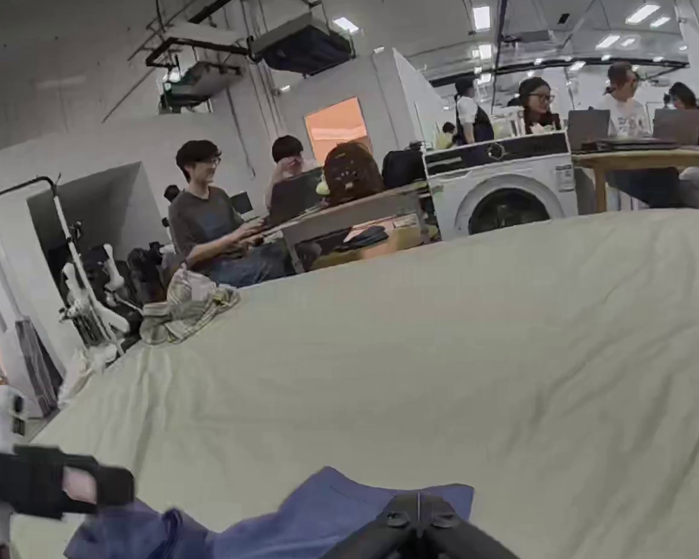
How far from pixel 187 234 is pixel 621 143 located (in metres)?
2.154

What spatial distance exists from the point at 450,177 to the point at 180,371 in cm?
116.6

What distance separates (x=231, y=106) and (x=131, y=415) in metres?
6.657

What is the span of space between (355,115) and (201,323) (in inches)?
234.24

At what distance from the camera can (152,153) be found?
476.8 cm

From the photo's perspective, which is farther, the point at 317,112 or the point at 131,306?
the point at 317,112

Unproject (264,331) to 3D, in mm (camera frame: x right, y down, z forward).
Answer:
(-191, 110, 750)

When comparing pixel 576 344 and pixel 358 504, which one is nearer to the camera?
pixel 358 504

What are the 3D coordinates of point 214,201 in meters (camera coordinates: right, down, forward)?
(-0.809, -0.482, 1.979)

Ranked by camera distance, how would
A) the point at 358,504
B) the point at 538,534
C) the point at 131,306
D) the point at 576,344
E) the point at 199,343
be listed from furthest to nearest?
the point at 131,306 → the point at 199,343 → the point at 576,344 → the point at 358,504 → the point at 538,534

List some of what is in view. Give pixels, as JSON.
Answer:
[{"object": "blue shirt", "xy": [276, 550]}]

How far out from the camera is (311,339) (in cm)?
62.2

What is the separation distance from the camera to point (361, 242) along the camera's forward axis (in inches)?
86.07

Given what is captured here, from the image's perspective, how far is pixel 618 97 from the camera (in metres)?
1.526

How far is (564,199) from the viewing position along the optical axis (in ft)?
3.861

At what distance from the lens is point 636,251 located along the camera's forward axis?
0.512m

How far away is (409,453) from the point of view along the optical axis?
0.285 metres

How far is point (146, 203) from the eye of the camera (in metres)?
4.766
